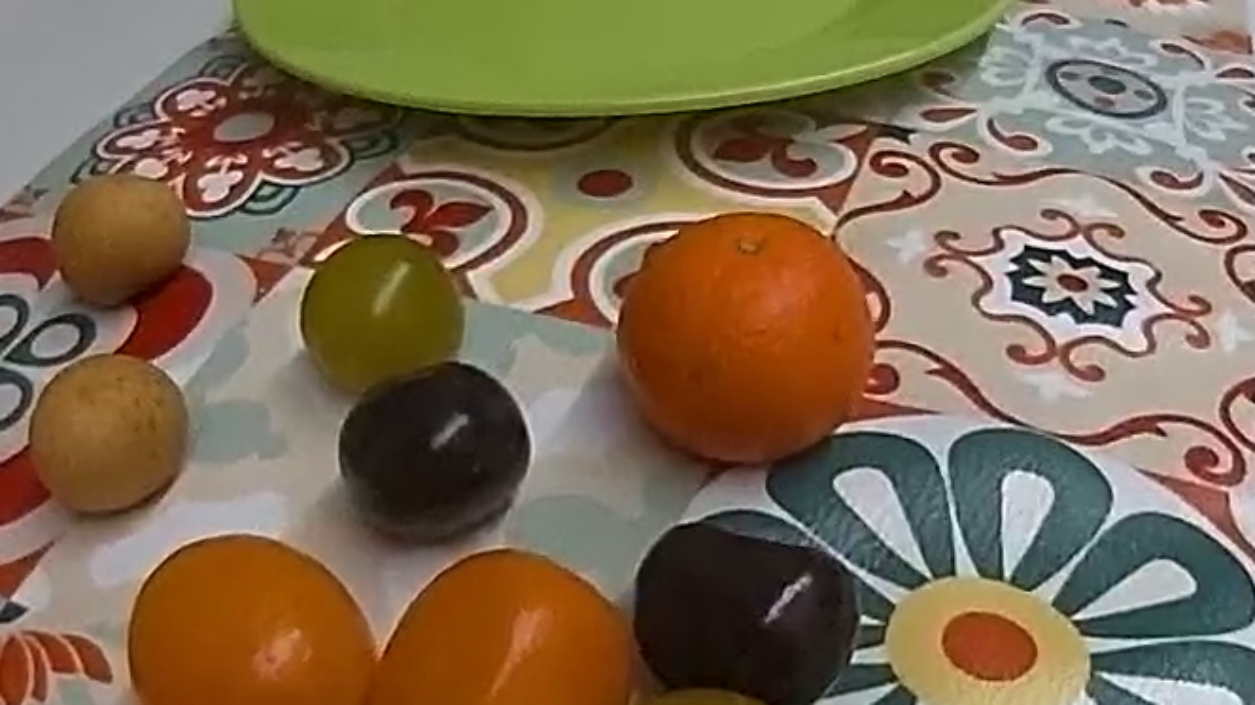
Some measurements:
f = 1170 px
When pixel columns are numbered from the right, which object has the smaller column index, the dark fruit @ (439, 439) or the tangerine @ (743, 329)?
the tangerine
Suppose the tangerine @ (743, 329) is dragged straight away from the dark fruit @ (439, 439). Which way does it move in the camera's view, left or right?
right
